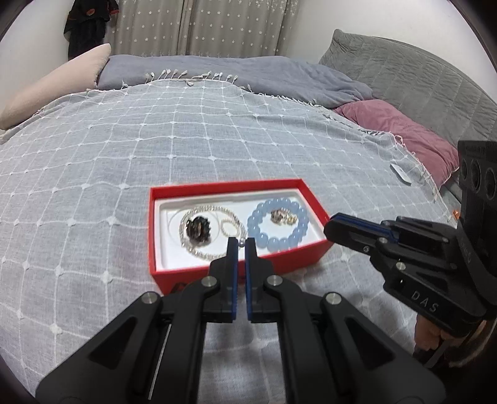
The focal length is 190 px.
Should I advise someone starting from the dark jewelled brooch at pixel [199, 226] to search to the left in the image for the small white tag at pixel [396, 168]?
no

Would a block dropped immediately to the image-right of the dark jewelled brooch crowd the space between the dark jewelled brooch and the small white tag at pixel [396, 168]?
yes

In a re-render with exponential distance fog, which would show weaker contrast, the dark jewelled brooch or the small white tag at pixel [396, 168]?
the small white tag

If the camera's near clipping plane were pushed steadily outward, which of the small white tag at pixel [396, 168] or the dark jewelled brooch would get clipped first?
the dark jewelled brooch

